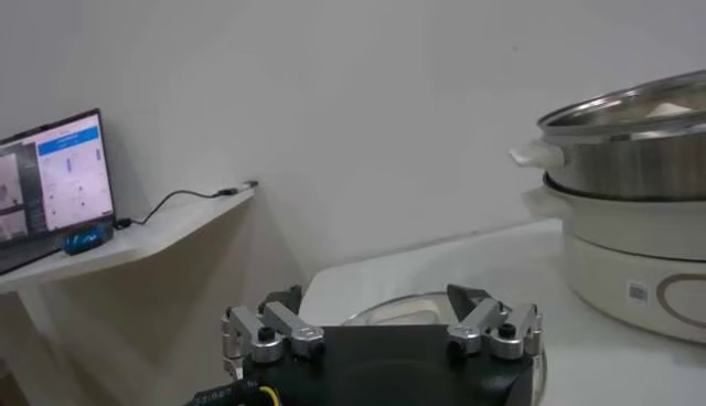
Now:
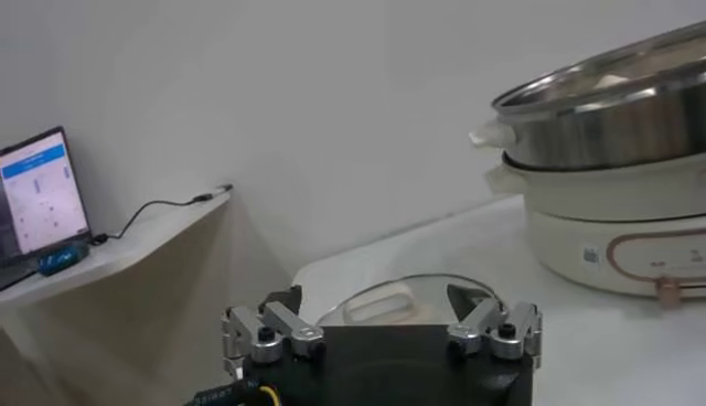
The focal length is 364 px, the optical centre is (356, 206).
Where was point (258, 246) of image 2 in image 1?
[277, 246]
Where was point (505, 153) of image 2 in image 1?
[547, 175]
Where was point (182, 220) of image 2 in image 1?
[206, 212]
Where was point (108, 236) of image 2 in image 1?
[132, 221]
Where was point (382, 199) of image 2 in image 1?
[407, 210]
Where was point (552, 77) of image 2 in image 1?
[604, 100]
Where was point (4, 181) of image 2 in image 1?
[39, 157]
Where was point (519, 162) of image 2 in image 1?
[562, 186]
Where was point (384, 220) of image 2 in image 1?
[407, 231]
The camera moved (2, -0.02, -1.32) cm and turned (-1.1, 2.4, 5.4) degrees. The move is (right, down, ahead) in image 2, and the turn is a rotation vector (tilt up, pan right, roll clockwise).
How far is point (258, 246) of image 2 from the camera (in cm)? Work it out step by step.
Same point in image 1: (277, 246)
Lens distortion: small
Without the rotation = (277, 246) rotated by (1.1, -2.4, -5.4) degrees = (265, 247)
Parallax in x = 265 - 258 = 7 px, too small to triangulate
Estimated depth: about 80.3 cm
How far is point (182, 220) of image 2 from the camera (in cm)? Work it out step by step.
Same point in image 1: (206, 212)
Lens distortion: small
Without the rotation = (206, 212) rotated by (1.1, -2.4, -5.4) degrees = (189, 220)
Parallax in x = 189 - 182 = 7 px, too small to triangulate
Estimated depth: about 60.5 cm
